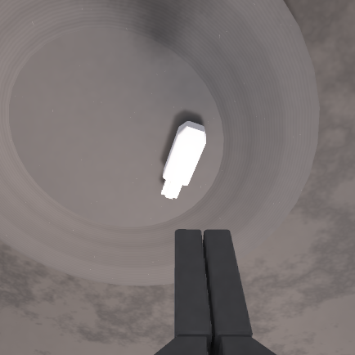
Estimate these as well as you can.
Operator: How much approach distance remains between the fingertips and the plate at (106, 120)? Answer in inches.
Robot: 4.4
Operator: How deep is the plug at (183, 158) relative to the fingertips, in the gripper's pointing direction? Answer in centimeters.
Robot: 9.5
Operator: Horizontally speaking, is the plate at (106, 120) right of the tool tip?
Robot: no
